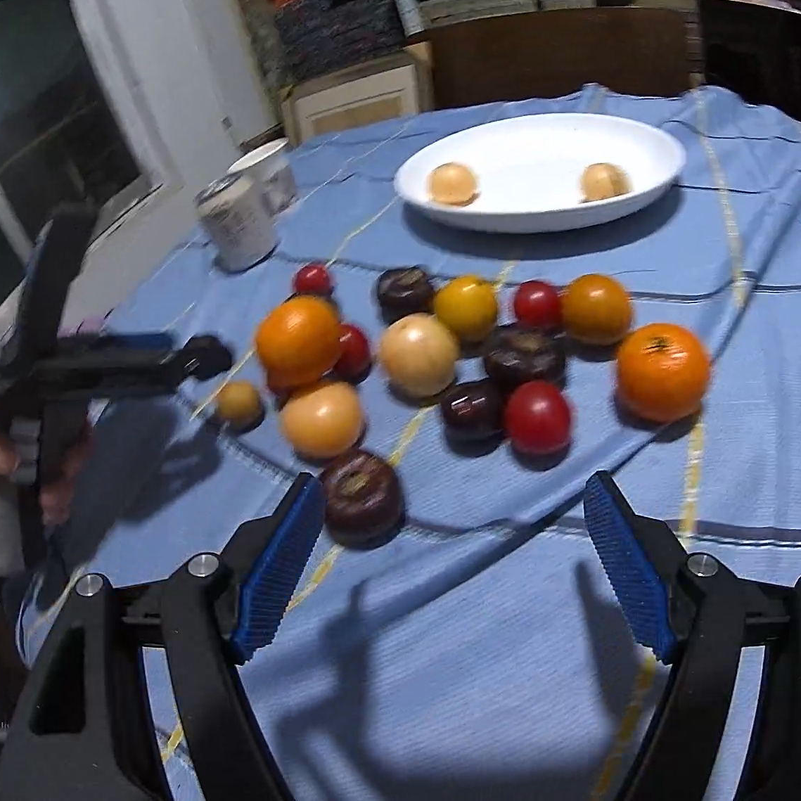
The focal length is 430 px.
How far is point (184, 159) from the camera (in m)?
1.187
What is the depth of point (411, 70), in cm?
119.3
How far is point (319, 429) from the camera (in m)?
0.197
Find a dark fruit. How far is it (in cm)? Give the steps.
Position in the image: (470, 406)
Endpoints: (442, 417), (503, 407)
Size in the image = sqrt((503 - 442)^2 + (417 - 407)^2) = 62 px
True size ≈ 2.7 cm
Depth = focal length * true size / size in the image = 430 * 2.7 / 62 = 18.7 cm
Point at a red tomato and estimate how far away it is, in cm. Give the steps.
Position in the image: (536, 415)
Endpoints: (537, 380), (537, 454)
Size in the image = 454 - 380 = 74 px
True size ≈ 3.1 cm
Depth = focal length * true size / size in the image = 430 * 3.1 / 74 = 18.0 cm
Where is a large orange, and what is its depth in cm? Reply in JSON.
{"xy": [662, 361], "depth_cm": 16.3}
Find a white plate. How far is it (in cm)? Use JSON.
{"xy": [529, 161], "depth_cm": 40.8}
